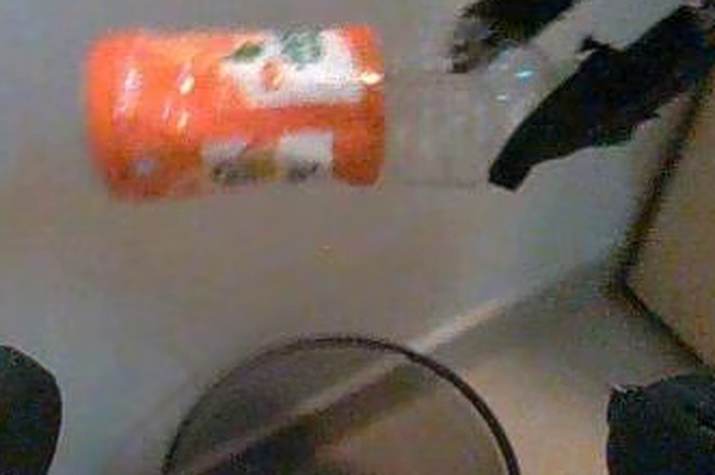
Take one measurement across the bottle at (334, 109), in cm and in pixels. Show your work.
Real size ≈ 16.0 cm
Edge pixels: (89, 115), (530, 106)
Size in the image = √((530 - 89)² + (115 - 106)²) = 441 px
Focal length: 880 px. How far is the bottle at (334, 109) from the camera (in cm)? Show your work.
Depth = focal length × real size / size in the image = 880 × 16.0 / 441 = 31.9 cm
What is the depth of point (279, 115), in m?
0.309
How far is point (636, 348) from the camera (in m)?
0.939
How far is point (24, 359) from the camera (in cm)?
9.9
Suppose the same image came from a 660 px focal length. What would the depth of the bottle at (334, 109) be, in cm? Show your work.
Depth = focal length × real size / size in the image = 660 × 16.0 / 441 = 23.9 cm
